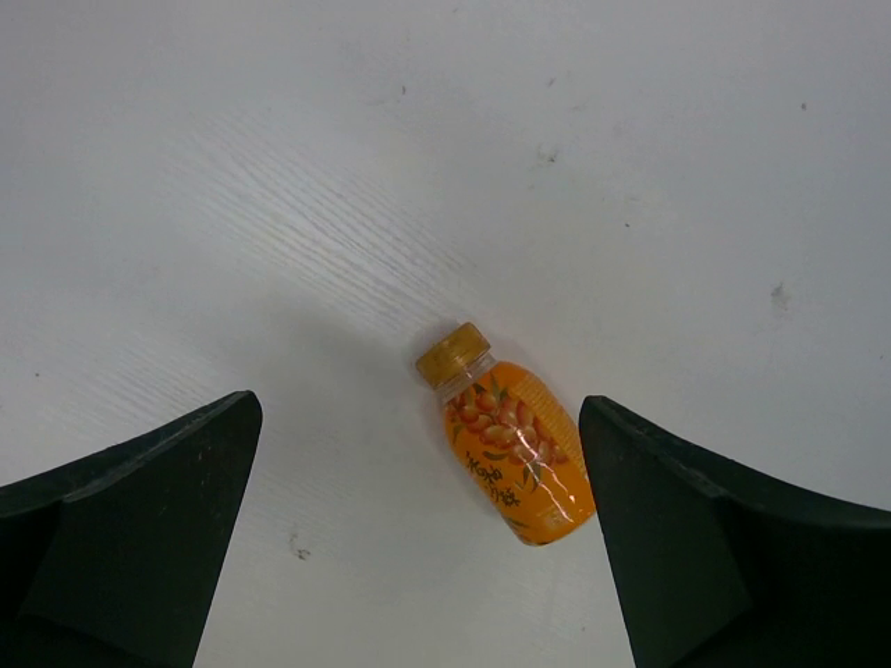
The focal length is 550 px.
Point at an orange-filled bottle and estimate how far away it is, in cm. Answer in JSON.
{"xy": [515, 452], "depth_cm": 26.5}
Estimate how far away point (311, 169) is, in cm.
29.1
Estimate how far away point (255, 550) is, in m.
0.303
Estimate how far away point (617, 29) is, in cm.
32.6
